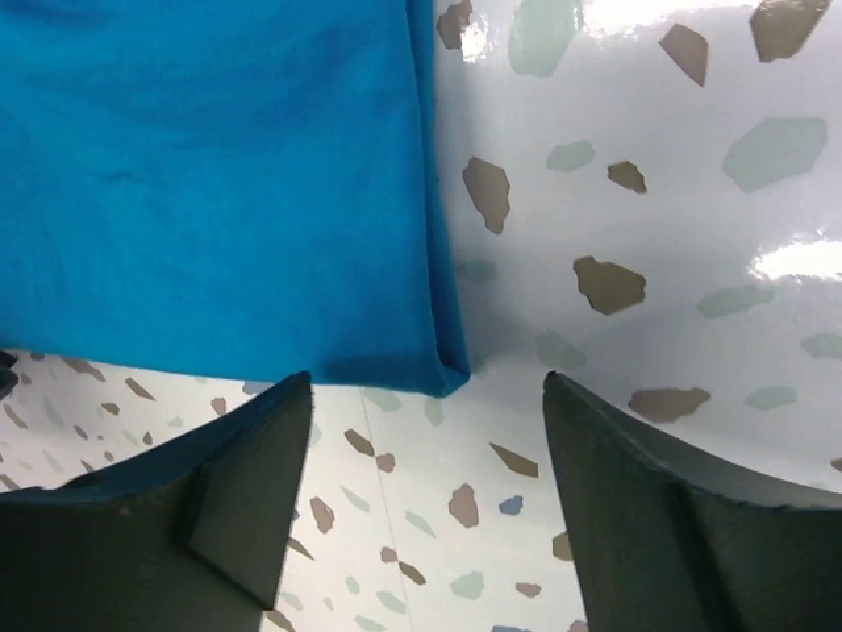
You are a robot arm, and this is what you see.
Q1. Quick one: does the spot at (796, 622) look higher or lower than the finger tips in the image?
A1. In the image, the spot at (796, 622) appears lower than the finger tips.

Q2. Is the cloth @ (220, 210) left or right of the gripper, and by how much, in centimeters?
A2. About 6.9 cm to the left.

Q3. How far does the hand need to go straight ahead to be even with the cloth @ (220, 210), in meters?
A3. Still 0.057 m.

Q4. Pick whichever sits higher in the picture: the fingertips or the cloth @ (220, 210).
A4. In the picture, the cloth @ (220, 210) appears higher than the fingertips.

